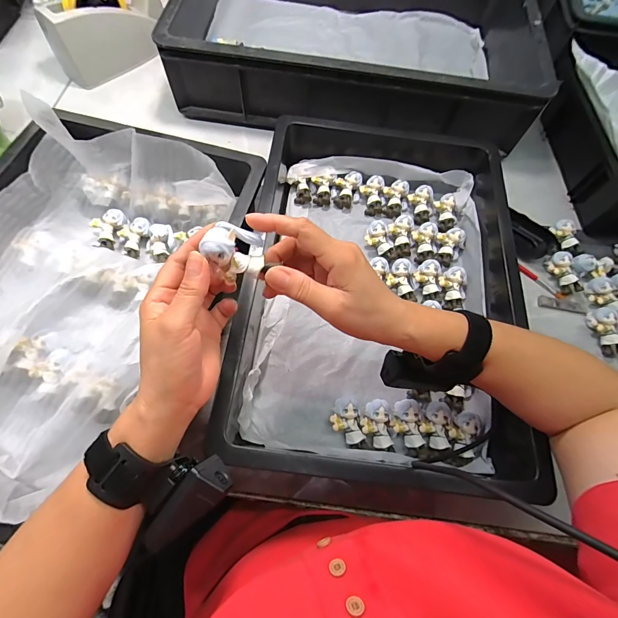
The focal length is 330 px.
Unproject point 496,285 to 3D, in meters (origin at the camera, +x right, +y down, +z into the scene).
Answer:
(0.248, -0.031, 0.438)

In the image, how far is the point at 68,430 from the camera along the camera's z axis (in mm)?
328

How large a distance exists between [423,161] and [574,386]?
409mm

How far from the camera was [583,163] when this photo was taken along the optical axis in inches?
19.07

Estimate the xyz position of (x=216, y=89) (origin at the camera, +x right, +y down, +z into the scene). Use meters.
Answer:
(-0.143, -0.340, 0.514)

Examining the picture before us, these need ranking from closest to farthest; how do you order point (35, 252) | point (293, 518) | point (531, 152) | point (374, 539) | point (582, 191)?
point (374, 539) < point (293, 518) < point (35, 252) < point (582, 191) < point (531, 152)

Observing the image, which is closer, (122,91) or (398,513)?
(398,513)

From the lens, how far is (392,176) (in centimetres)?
50.6

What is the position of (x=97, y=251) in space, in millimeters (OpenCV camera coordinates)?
(-265, -72, 416)

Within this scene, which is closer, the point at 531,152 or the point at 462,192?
the point at 462,192

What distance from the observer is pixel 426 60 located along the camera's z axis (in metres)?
0.63

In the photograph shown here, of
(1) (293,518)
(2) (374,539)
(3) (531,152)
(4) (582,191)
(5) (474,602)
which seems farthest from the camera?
(3) (531,152)

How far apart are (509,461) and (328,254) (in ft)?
1.01

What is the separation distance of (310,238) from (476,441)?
0.29 m

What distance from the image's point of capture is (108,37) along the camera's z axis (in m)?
0.54

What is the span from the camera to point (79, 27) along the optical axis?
1.666ft

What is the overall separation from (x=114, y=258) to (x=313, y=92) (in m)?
0.36

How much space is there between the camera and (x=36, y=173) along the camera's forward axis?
1.329 ft

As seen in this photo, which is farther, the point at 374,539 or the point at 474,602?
the point at 374,539

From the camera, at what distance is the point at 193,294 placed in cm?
22.9

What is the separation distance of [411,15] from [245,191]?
586 millimetres

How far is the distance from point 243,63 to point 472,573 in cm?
60.4

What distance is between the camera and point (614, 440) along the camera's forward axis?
0.792ft
